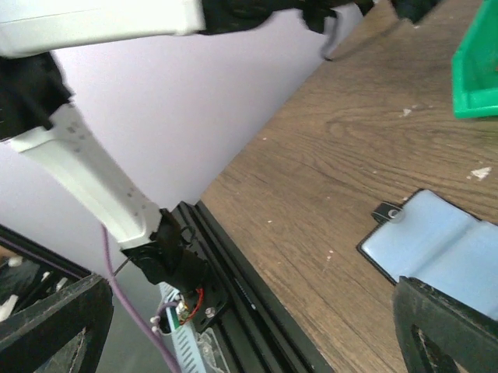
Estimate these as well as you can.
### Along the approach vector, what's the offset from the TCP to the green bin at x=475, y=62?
30.9 cm

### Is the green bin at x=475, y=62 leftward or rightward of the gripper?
Right

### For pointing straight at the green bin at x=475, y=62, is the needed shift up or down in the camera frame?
Up

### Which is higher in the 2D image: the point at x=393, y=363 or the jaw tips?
The jaw tips

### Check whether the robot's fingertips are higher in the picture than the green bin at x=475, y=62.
No

